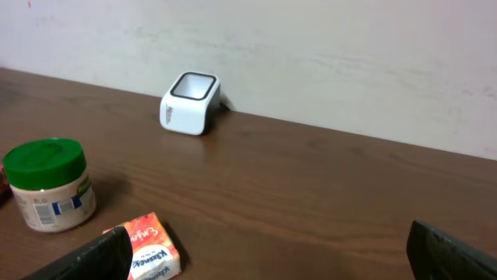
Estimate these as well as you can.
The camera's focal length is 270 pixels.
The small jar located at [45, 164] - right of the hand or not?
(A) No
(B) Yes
(A) No
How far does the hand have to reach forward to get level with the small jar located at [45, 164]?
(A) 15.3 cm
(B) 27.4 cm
(A) 15.3 cm
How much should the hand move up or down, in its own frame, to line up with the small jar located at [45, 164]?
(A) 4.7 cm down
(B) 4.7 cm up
(A) 4.7 cm down
